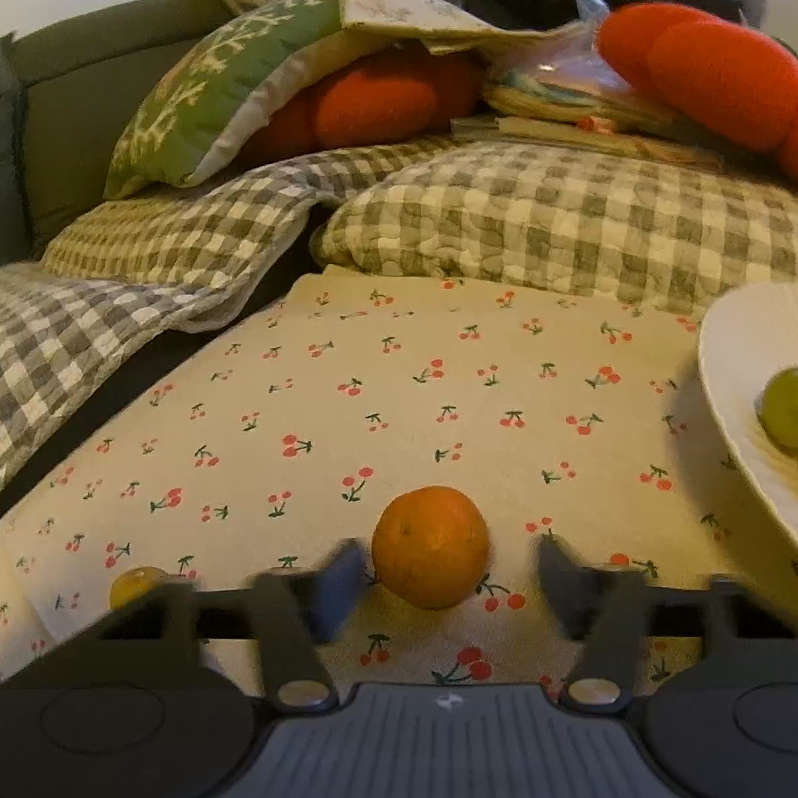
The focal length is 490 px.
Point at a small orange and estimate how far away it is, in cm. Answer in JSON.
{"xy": [431, 535], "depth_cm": 14.0}
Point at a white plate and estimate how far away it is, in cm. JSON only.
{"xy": [763, 329], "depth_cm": 18.5}
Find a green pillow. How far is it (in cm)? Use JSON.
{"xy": [225, 89], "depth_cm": 32.2}
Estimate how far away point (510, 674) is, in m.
0.133
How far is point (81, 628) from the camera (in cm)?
14.5
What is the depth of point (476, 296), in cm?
29.2
